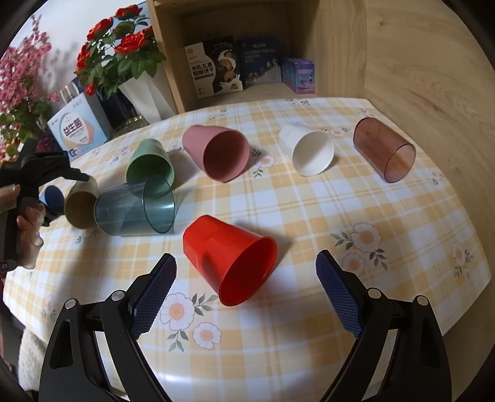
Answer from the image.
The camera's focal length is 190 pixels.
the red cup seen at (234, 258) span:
0.081 metres.
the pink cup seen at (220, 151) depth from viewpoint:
0.282 metres.
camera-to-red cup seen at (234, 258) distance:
0.123 metres.
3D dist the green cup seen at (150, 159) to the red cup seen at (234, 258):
0.222 metres.
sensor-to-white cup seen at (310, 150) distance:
0.251 metres.
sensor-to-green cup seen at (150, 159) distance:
0.263 metres.
